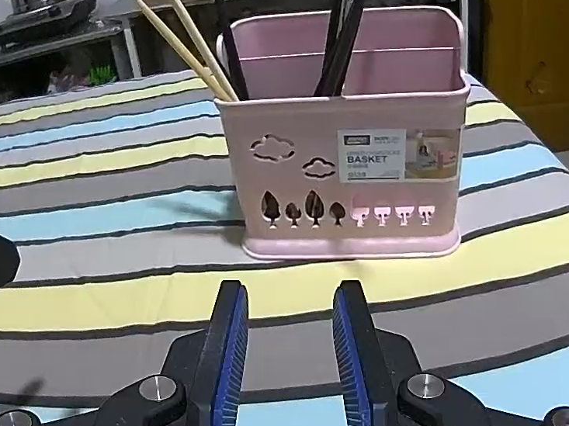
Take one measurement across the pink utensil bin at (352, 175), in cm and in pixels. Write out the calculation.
True span ≈ 13.6 cm
Edges: (227, 139), (462, 129)
Apparent span = sqrt((462 - 227)^2 + (139 - 129)^2) = 235 px
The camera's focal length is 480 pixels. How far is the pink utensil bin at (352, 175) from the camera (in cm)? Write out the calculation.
Depth = focal length * true span / apparent span = 480 * 13.6 / 235 = 27.8 cm
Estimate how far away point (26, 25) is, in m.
1.247
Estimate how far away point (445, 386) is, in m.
0.077
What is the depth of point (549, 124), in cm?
164.0
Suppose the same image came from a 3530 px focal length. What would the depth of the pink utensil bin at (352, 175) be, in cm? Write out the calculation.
Depth = focal length * true span / apparent span = 3530 * 13.6 / 235 = 204.3 cm
